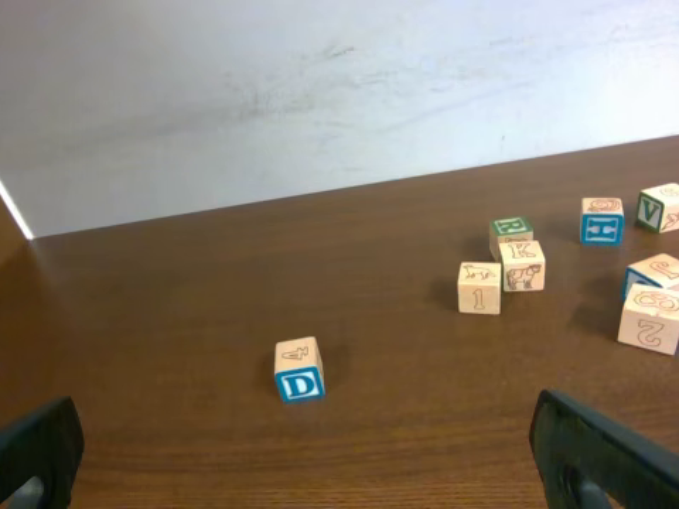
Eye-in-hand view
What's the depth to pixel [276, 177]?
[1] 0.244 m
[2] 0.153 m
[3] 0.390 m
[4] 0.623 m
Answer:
4
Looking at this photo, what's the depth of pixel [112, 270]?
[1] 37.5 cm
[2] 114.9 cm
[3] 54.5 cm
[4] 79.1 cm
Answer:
3
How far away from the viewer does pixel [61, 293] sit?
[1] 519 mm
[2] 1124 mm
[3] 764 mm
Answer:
1
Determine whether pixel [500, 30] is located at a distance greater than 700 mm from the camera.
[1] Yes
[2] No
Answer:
2
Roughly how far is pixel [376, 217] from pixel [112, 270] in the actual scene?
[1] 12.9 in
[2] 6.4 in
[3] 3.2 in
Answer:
1
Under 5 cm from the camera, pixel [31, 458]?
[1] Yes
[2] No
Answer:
2
